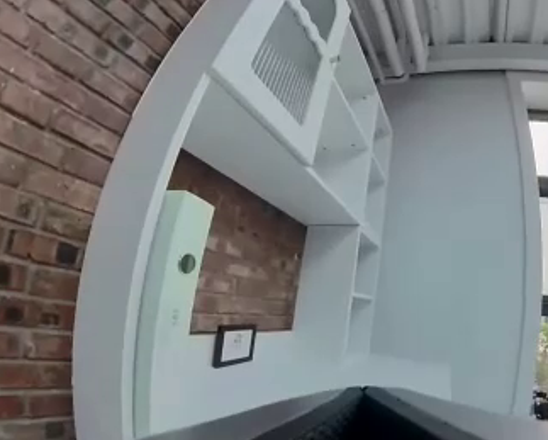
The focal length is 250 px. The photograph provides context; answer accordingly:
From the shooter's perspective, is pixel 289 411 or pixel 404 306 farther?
pixel 404 306

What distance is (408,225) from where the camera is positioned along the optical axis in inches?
53.12

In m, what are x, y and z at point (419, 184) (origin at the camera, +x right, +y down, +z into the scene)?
(0.863, -0.248, 1.394)

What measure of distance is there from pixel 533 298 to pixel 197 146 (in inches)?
61.32

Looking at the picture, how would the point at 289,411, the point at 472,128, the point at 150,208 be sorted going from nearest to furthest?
the point at 289,411
the point at 150,208
the point at 472,128

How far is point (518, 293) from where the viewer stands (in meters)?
0.86

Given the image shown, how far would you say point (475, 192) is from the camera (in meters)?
1.17

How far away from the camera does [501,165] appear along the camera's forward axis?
3.708 feet

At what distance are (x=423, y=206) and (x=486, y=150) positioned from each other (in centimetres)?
56.6

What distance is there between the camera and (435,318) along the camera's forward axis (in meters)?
1.08

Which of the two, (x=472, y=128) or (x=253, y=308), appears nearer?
(x=253, y=308)

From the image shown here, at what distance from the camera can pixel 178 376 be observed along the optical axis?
1.022ft

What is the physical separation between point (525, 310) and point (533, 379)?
1.249ft

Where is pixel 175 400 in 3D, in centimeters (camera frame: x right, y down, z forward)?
(-14.6, 22.6, 30.1)

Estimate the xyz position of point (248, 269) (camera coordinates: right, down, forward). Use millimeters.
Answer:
(-90, 165, 893)

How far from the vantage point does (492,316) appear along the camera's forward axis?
0.90 meters

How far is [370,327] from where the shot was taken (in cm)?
99.9

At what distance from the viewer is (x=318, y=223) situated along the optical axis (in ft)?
3.29

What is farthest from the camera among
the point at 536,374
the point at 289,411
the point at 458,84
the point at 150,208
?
the point at 458,84

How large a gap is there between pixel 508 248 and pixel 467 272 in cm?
27.2

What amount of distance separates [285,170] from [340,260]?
425 millimetres

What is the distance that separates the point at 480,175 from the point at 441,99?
0.70 meters
